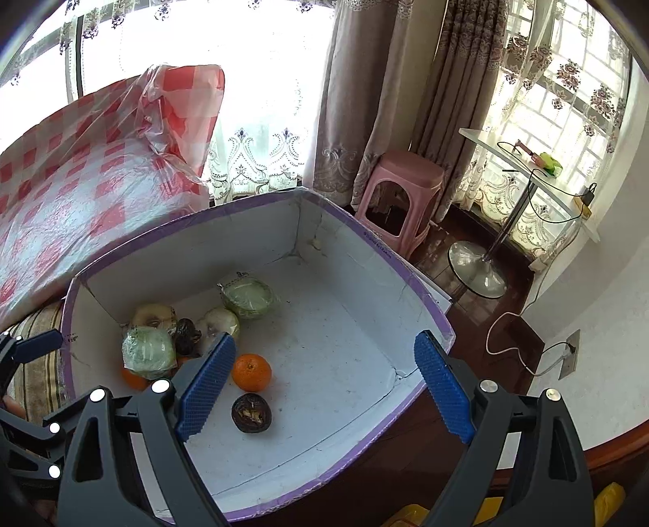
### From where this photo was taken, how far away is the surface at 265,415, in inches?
8.1 in

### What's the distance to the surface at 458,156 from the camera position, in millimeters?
1124 mm

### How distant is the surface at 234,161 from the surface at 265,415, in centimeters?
109.5 cm

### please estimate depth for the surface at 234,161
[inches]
40.1 in

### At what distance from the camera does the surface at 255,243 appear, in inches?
12.4 in

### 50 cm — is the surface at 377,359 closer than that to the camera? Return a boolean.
True

